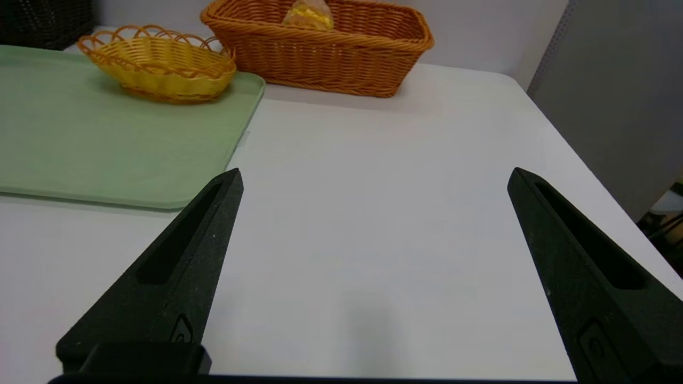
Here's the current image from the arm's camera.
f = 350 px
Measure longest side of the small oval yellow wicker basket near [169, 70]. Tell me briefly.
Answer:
Maybe 0.167 metres.
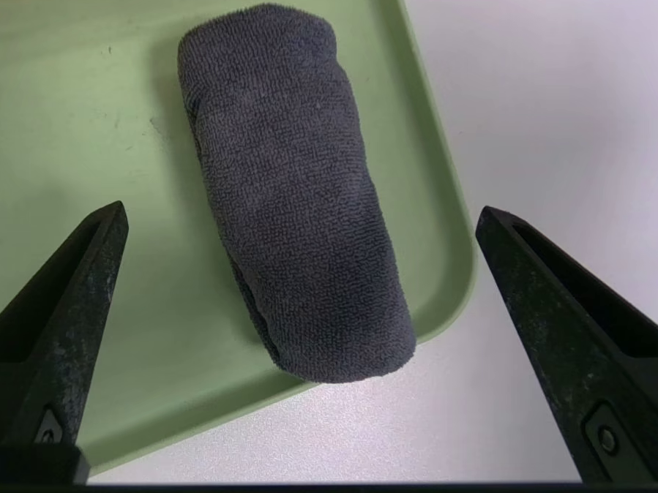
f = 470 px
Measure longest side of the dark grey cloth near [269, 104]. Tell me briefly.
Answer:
Maybe 0.123 metres.
